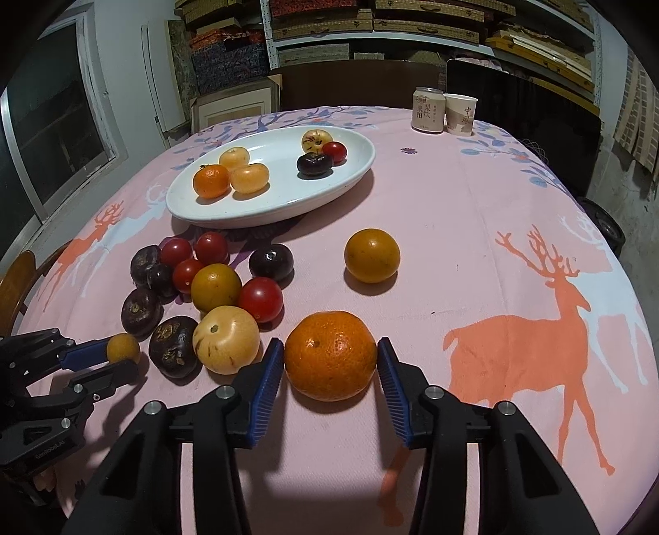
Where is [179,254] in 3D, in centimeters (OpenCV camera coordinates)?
(-13.4, -2.3, 19.4)

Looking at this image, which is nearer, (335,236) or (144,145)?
(335,236)

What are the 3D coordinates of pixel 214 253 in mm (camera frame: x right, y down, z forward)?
(-95, -22, 190)

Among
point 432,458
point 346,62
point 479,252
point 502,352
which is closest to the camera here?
point 432,458

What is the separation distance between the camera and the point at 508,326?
0.142 m

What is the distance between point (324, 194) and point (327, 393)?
15.4cm

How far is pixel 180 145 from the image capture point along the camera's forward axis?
0.507 m

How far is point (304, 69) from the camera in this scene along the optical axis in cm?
99.3

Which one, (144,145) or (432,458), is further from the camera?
(144,145)

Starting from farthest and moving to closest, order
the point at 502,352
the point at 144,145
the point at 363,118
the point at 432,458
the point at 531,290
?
1. the point at 144,145
2. the point at 363,118
3. the point at 531,290
4. the point at 502,352
5. the point at 432,458

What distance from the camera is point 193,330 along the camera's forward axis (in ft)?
0.472

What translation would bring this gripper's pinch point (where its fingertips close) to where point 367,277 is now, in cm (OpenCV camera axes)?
(2.3, -3.8, 3.8)

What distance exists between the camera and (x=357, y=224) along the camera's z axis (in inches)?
8.78

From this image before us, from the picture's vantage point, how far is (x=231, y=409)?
0.070 meters

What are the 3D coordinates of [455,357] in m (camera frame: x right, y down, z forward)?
(0.075, 0.046, 0.135)

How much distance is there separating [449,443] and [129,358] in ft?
0.597

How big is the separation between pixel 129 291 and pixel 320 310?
0.197 meters

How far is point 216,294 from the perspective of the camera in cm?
15.0

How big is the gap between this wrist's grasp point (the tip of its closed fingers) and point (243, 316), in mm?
53

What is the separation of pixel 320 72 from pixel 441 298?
4.543 ft

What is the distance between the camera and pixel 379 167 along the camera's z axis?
30.2 cm

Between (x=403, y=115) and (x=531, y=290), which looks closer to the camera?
(x=531, y=290)

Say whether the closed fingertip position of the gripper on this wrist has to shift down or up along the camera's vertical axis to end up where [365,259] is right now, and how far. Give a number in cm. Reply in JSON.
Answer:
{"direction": "up", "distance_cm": 5.0}

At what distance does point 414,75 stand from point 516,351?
53.12 inches

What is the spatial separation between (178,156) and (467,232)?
579 mm

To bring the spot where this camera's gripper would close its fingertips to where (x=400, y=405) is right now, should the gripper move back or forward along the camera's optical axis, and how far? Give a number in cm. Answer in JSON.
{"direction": "back", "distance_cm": 5.4}

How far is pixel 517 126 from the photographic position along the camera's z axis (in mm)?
831
